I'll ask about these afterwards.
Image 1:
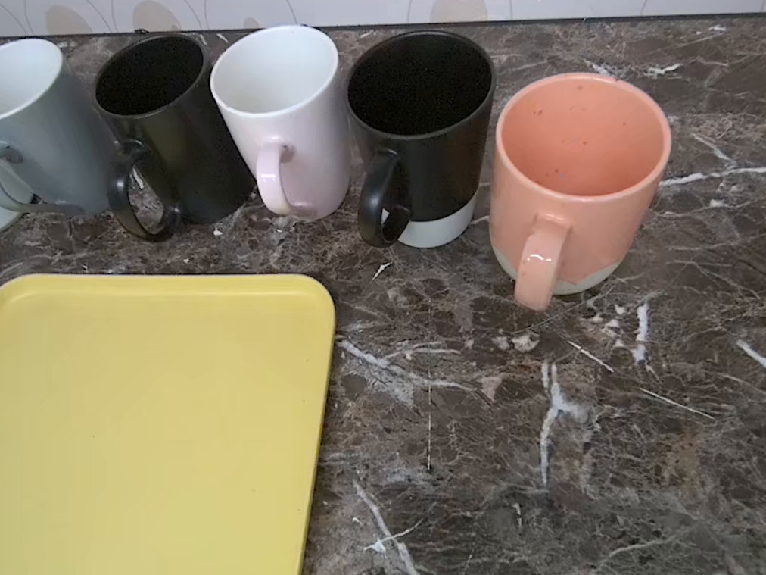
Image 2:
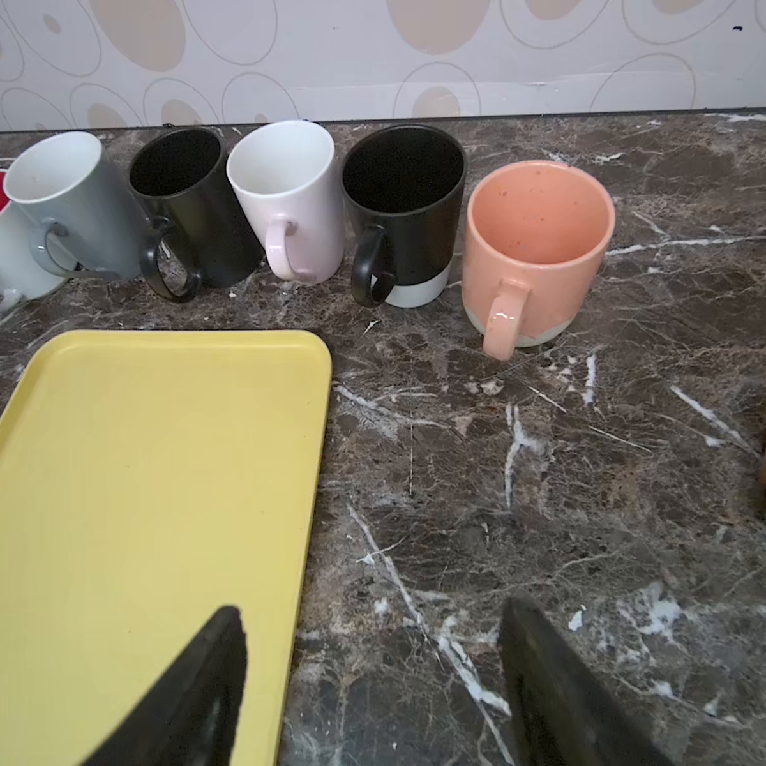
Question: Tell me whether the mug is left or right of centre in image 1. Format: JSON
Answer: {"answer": "right"}

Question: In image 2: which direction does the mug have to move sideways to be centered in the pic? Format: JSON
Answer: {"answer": "left"}

